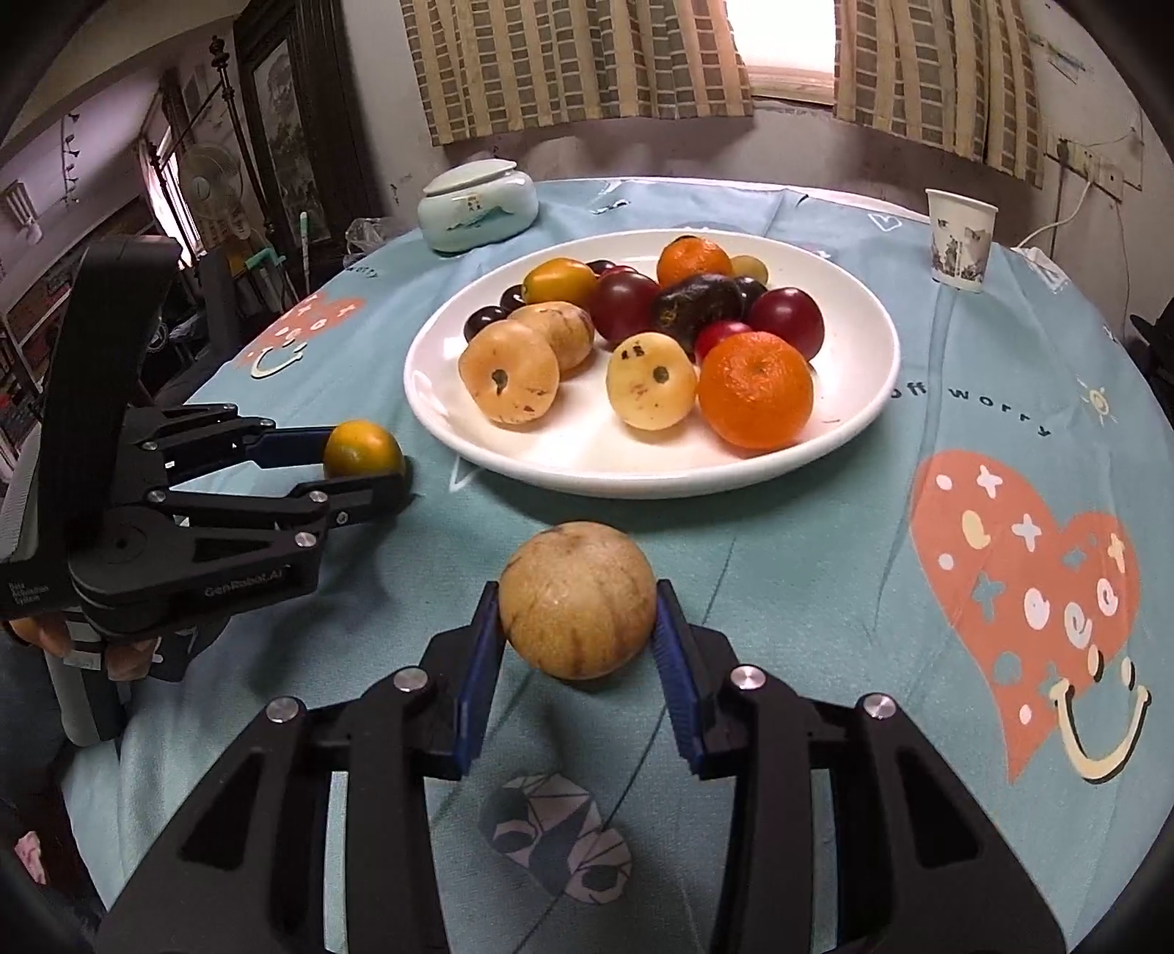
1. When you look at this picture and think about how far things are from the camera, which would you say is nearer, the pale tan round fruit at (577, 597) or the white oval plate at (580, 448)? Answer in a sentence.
Of the pale tan round fruit at (577, 597) and the white oval plate at (580, 448), the lower depth value goes to the pale tan round fruit.
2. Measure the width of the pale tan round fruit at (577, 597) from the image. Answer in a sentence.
A gripper closing on the pale tan round fruit at (577, 597) needs an opening of about 3.9 cm.
